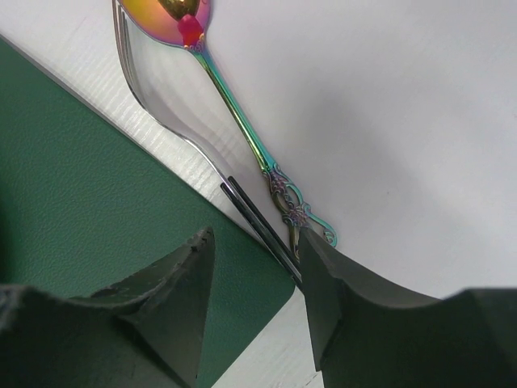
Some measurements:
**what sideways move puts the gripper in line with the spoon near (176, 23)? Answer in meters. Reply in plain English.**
Something like 0.040 metres to the left.

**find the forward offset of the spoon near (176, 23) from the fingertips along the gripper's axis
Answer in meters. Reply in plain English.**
It's 0.084 metres.

